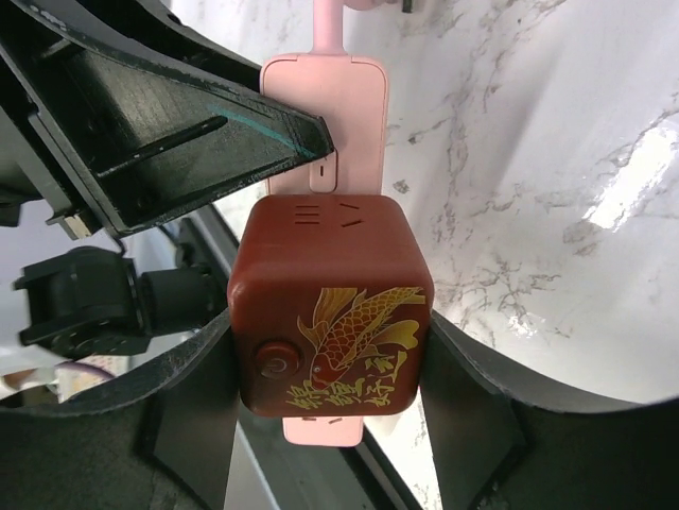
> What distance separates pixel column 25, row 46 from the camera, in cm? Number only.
12.5
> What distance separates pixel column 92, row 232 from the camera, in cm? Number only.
14.7
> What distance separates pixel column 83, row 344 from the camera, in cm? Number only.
31.7
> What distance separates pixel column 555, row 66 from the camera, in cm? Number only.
15.5
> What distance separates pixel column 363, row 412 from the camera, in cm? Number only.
13.0
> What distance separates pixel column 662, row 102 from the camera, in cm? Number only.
13.1
